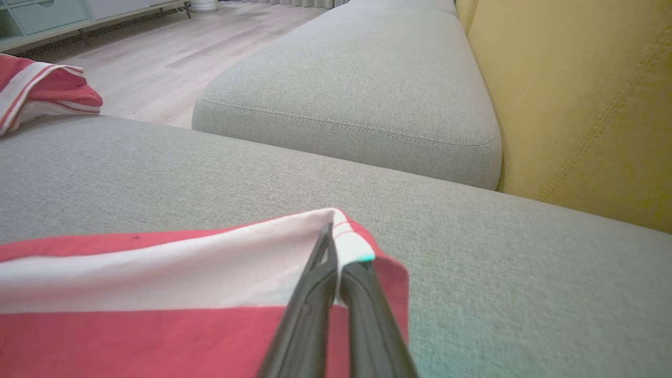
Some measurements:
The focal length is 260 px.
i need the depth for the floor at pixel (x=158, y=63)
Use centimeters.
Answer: Somewhere near 154.2 cm.
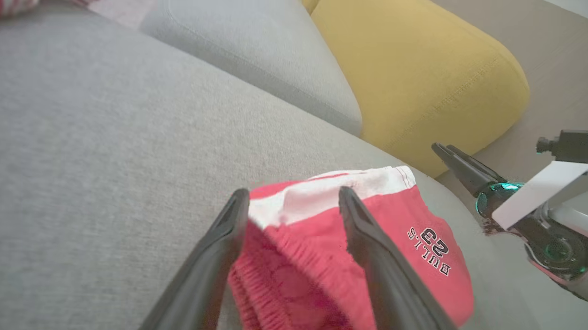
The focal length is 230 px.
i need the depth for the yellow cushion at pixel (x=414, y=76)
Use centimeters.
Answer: Somewhere near 61.9 cm.
